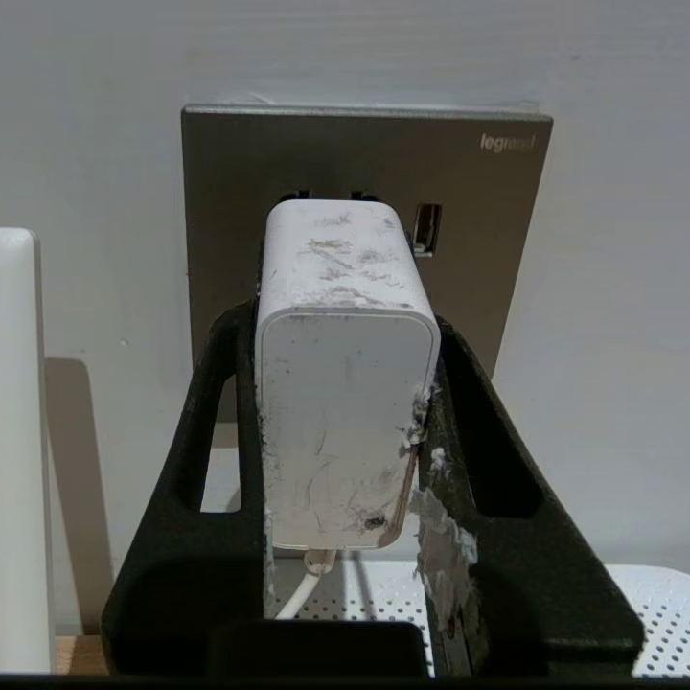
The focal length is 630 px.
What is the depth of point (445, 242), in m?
0.15
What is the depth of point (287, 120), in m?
0.14
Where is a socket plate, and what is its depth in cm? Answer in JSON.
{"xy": [454, 159], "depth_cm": 14.2}
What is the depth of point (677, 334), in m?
0.18
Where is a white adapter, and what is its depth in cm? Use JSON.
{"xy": [348, 332], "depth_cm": 9.8}
